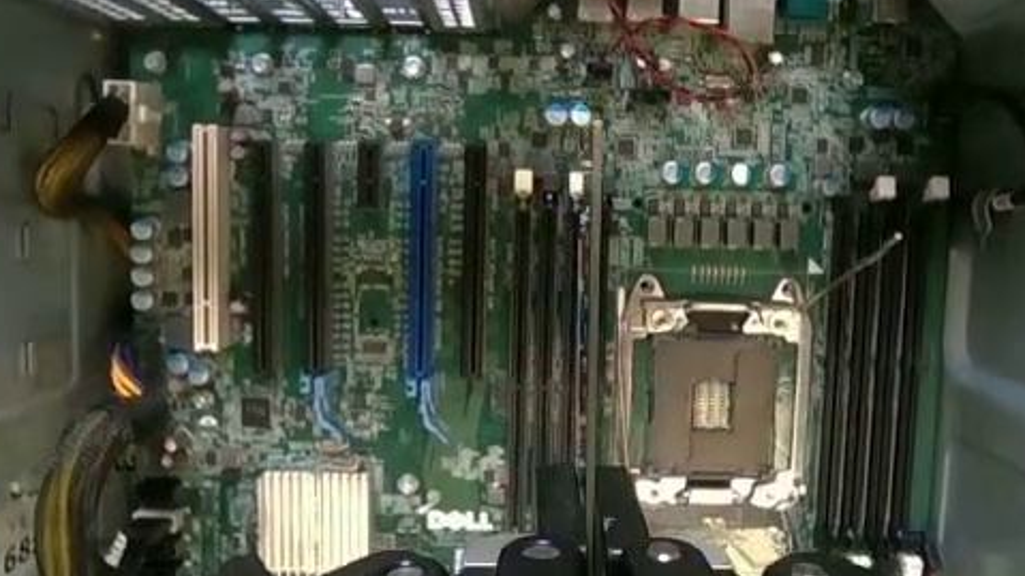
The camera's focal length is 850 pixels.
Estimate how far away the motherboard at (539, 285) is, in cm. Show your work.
Real size ≈ 27.8 cm
Opposite edges: (134, 313), (836, 265)
Size in the image = sqrt((836 - 134)^2 + (313 - 265)^2) = 704 px
Depth = focal length * real size / size in the image = 850 * 27.8 / 704 = 33.6 cm
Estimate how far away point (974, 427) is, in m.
0.314
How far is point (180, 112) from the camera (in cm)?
32.7
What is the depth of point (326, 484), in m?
0.335
